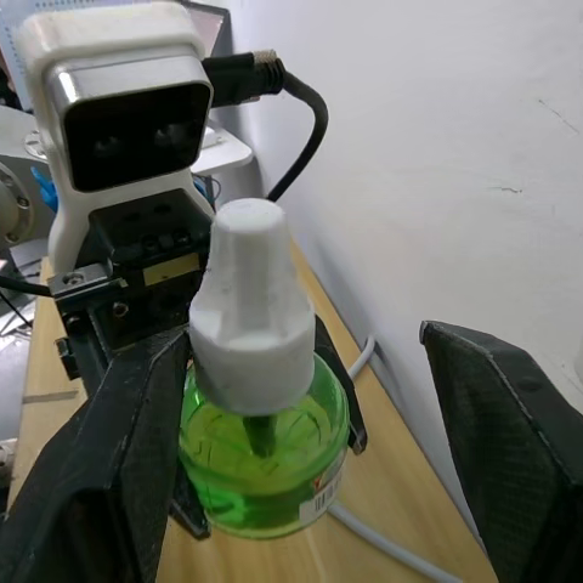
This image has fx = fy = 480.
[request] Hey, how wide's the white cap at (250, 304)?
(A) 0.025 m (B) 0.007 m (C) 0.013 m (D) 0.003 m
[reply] (A)
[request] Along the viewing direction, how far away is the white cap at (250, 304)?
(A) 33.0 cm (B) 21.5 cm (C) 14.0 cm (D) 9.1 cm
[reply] (D)
